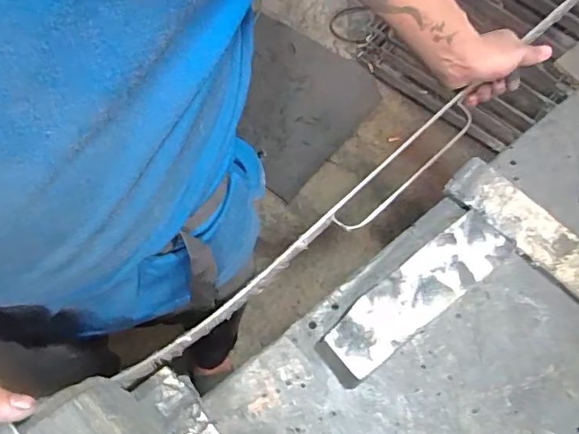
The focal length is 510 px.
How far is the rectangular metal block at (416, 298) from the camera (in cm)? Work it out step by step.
Edges: (327, 364), (492, 227)
Actual span ≈ 22.3 cm
Apparent span = sqrt((492 - 327)^2 + (364 - 227)^2) = 214 px
Distance from the camera = focal length * actual span / apparent span = 510 * 22.3 / 214 = 53.1 cm
